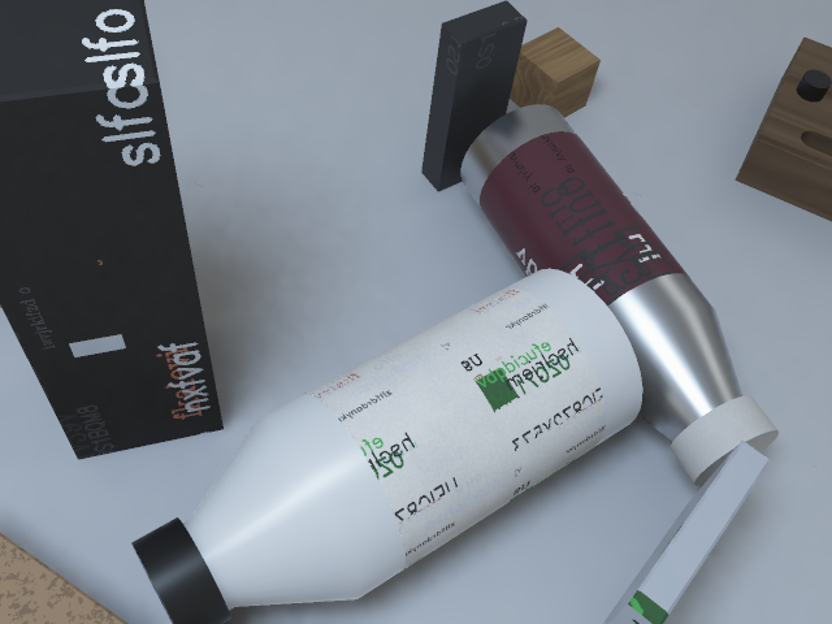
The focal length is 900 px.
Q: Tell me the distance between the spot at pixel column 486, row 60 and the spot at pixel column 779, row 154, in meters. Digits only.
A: 0.131
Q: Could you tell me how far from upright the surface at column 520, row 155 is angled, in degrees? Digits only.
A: 60
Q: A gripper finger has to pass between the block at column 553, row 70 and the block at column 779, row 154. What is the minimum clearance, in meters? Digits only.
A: 0.071
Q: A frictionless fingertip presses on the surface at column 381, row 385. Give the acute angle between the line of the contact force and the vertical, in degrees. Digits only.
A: 21
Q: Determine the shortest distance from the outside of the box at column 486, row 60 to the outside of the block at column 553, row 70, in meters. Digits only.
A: 0.033
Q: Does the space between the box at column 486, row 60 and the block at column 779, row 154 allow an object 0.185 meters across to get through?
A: No.
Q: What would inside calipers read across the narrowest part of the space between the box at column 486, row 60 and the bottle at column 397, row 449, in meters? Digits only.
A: 0.070
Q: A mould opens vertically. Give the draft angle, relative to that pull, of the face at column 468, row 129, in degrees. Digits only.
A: 0
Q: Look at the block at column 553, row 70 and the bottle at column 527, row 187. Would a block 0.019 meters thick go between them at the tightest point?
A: Yes.
